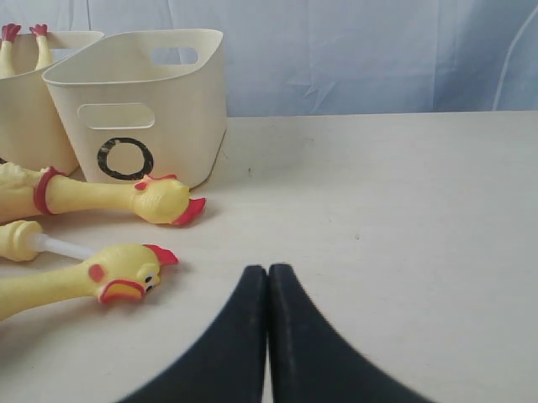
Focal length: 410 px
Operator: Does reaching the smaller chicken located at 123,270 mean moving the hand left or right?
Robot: left
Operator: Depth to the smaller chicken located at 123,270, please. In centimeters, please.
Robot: 34.1 cm
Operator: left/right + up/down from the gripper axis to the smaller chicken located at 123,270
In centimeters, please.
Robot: left: 11.5 cm, down: 11.4 cm
